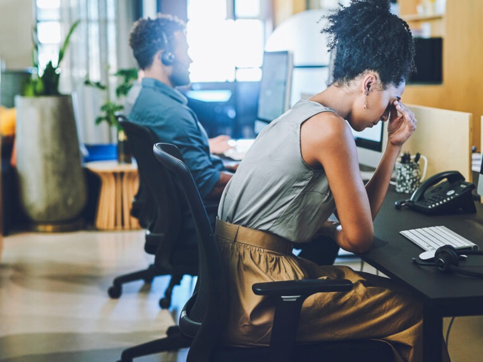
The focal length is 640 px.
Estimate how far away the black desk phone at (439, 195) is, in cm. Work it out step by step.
Opposite edges: (394, 205), (475, 205)
Actual size across the line of sight ≈ 24.7 cm
Size in pixels = 475 - 394 = 81 px
Depth = focal length × actual size / size in pixels = 640 × 24.7 / 81 = 195.2 cm
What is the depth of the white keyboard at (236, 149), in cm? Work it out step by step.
Opposite edges: (222, 154), (254, 139)
Actual size across the line of sight ≈ 18.6 cm
Size in pixels = √((254 - 222)² + (154 - 139)²) = 35 px
Depth = focal length × actual size / size in pixels = 640 × 18.6 / 35 = 340.1 cm
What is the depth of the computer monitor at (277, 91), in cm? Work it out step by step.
Opposite edges: (274, 51), (268, 123)
Actual size across the line of sight ≈ 38.1 cm
Size in pixels = √((274 - 268)² + (123 - 51)²) = 72 px
Depth = focal length × actual size / size in pixels = 640 × 38.1 / 72 = 338.7 cm
